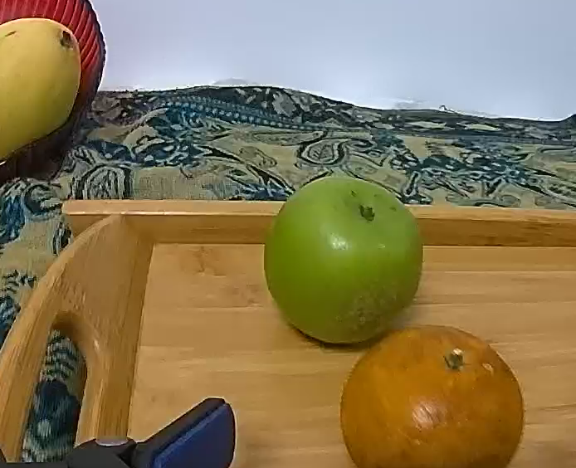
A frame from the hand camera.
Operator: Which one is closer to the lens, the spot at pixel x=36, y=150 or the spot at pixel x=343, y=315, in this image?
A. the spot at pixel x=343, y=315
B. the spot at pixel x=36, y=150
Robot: A
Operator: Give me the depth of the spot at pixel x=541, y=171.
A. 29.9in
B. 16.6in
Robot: B
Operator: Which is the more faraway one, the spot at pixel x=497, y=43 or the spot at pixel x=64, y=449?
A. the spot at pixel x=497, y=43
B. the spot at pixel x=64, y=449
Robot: A
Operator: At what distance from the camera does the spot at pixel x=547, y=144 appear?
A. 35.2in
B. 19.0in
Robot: B
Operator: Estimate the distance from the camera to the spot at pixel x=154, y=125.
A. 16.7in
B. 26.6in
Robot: A
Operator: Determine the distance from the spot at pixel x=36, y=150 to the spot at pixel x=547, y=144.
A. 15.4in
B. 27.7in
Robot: A
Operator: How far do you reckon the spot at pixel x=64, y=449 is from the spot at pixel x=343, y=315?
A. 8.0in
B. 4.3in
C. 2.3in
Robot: B
